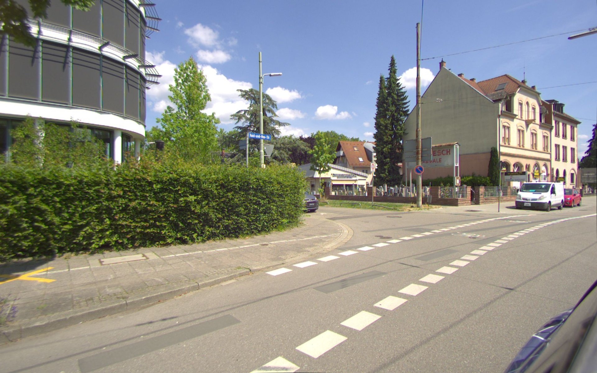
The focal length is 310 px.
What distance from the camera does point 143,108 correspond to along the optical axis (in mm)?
16575

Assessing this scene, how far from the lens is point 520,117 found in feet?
120

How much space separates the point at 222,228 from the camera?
8.40 metres

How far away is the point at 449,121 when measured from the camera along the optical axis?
3828 cm

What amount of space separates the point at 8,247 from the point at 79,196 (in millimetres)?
1416

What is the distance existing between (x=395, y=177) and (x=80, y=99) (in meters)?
37.9

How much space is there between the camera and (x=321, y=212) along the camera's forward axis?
55.8 ft

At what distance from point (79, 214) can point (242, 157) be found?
63467 mm

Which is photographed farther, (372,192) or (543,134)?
(543,134)

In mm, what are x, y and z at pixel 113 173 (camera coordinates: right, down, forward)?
(-4050, -199, 6887)

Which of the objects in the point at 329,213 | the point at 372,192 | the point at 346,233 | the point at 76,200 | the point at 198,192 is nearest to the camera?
the point at 76,200

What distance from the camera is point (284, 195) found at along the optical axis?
10.2 m

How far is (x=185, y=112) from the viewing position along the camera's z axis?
19.0 meters

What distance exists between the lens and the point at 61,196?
6263 mm

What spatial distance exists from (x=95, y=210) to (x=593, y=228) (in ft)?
49.5

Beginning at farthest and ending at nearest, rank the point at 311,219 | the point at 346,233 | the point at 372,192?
the point at 372,192 > the point at 311,219 > the point at 346,233

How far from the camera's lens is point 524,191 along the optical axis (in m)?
21.6

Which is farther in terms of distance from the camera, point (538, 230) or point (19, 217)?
point (538, 230)

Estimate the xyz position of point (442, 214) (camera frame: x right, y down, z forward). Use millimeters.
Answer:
(7722, 1604, 16065)

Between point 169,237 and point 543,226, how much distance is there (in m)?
12.7

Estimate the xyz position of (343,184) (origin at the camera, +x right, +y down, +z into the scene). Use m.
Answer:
(5.94, 0.13, 37.44)

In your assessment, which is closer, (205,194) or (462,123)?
(205,194)

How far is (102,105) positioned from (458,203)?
74.5ft
